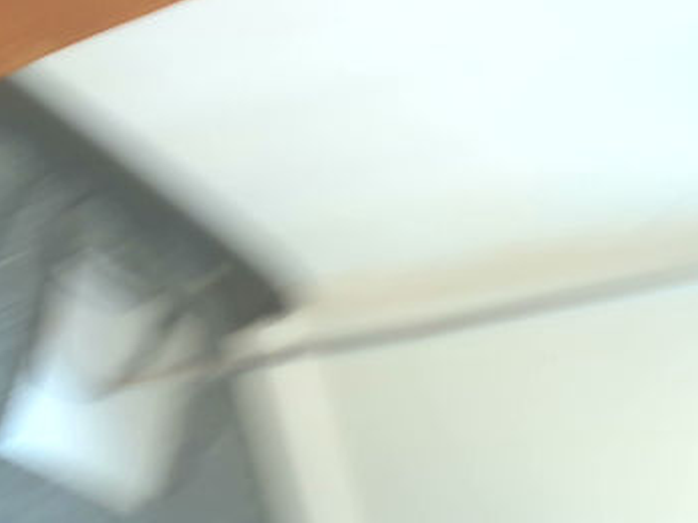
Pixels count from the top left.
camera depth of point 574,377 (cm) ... 115.9
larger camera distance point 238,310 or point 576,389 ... point 238,310
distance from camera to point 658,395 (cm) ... 112.5
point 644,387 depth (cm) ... 112.9
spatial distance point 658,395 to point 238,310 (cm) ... 46.9
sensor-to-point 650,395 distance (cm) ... 112.8
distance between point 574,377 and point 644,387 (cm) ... 6.4
